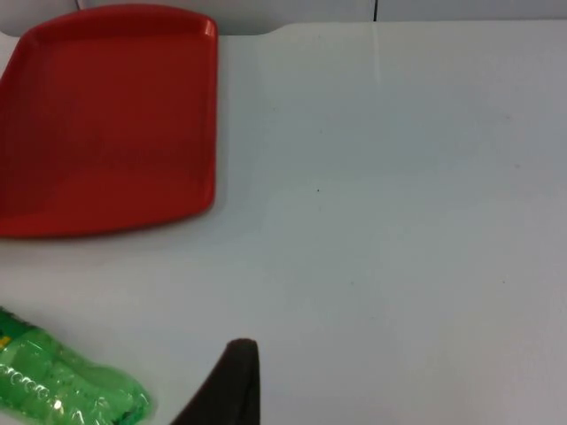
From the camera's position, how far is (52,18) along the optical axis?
74.4 cm

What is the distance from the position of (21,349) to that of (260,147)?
305mm

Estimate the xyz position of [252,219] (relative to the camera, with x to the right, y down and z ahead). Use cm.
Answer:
(-2.8, -0.8, 50.8)

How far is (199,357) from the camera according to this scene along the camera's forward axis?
0.42 metres

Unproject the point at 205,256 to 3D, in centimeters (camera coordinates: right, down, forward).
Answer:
(-6.9, 2.5, 48.2)

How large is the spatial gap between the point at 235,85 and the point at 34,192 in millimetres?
255

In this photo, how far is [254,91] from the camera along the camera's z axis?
63.5 cm

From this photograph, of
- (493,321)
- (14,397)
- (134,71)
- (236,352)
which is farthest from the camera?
(134,71)

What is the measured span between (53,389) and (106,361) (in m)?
0.06

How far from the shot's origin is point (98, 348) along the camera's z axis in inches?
16.88

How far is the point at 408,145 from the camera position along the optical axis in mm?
565

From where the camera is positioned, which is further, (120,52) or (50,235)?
(120,52)

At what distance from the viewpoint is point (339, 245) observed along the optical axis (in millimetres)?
484

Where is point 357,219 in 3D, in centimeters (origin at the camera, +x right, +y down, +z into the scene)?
(7.0, -0.8, 50.3)

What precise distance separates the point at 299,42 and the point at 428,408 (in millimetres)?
489

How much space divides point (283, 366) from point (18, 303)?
0.23 metres

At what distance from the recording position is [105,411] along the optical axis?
36.1 cm

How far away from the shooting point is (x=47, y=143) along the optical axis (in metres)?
0.59

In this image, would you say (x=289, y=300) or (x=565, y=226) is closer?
(x=289, y=300)

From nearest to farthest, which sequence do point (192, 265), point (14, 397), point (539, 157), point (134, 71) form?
point (14, 397) < point (192, 265) < point (539, 157) < point (134, 71)

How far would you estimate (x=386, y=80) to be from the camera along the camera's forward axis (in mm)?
638

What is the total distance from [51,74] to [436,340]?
21.50 inches

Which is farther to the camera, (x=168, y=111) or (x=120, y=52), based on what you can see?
(x=120, y=52)
